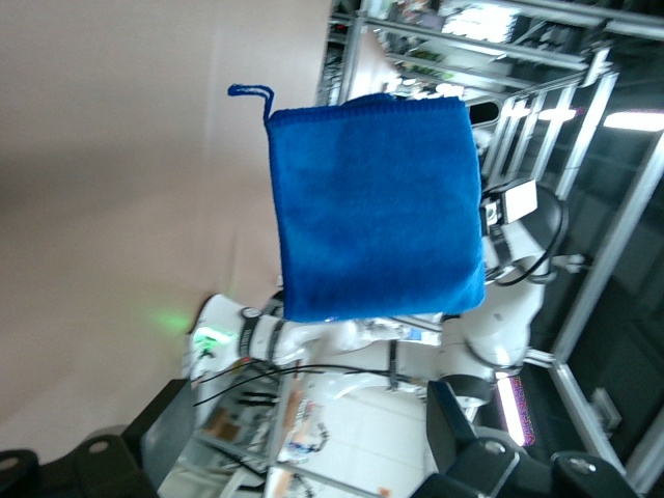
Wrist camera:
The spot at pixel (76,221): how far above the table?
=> roughly 0.0 inches
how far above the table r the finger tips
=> roughly 15.6 inches
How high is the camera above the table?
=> roughly 16.3 inches
